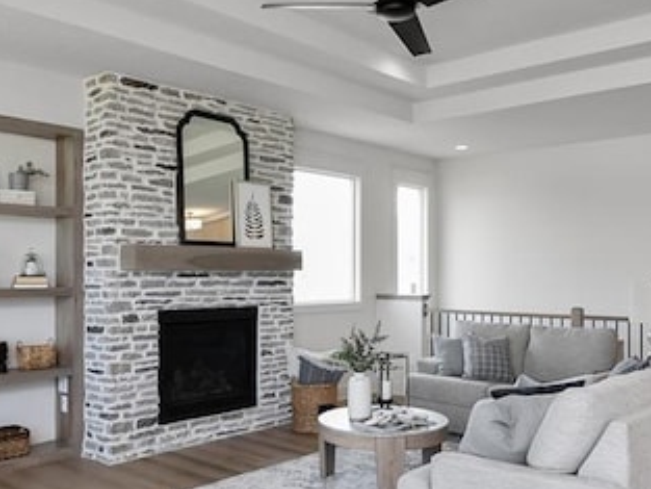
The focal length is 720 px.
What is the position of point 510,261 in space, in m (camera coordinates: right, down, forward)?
(2.20, 0.21, 8.58)

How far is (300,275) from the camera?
7434 mm

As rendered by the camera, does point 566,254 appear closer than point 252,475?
No

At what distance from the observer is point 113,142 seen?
5.23m

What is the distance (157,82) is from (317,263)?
2.87m

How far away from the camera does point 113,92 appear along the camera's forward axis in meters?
5.23

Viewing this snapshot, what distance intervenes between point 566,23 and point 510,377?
278 cm

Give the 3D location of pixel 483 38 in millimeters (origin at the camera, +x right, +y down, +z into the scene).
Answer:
(1214, -1578, 5641)

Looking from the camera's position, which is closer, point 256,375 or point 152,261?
point 152,261

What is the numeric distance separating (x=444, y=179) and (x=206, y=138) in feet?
13.6

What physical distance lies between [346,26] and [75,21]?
1997 millimetres

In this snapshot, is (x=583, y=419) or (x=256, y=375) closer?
(x=583, y=419)

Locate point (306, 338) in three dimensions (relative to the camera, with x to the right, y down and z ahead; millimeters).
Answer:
(-197, 973, 7351)

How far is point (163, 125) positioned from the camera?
5.55 meters

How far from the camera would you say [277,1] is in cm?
488

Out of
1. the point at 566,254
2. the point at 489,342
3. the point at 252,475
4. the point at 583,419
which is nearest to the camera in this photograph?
the point at 583,419

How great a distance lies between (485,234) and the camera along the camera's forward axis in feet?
28.8

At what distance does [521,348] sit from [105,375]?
344 centimetres

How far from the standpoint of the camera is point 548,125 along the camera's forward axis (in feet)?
23.3

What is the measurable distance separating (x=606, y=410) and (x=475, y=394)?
290 centimetres

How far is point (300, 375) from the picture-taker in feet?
21.0

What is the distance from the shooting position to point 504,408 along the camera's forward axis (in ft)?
10.1

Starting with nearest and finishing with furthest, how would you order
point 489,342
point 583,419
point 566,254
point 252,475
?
point 583,419 → point 252,475 → point 489,342 → point 566,254
